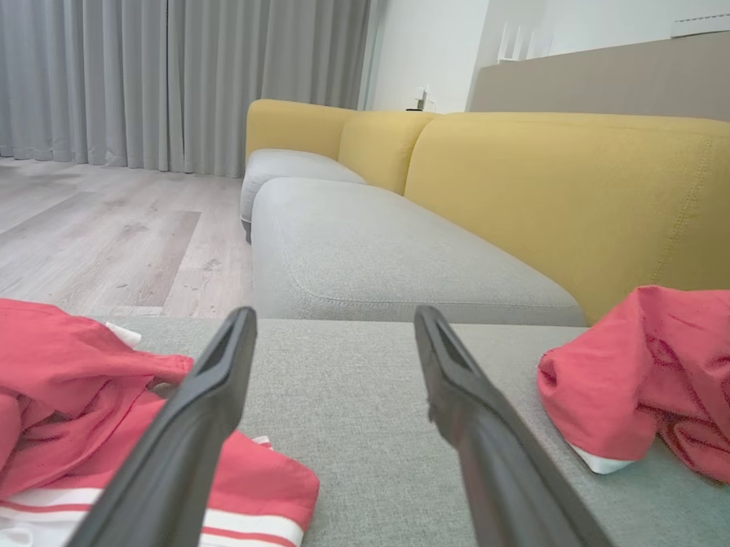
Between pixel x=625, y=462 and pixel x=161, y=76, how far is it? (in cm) 372 cm
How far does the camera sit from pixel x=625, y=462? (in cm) 26 cm
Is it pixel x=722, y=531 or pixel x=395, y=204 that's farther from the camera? pixel x=395, y=204
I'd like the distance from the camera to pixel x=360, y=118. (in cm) 239 cm
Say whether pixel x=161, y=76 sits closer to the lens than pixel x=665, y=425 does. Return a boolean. false
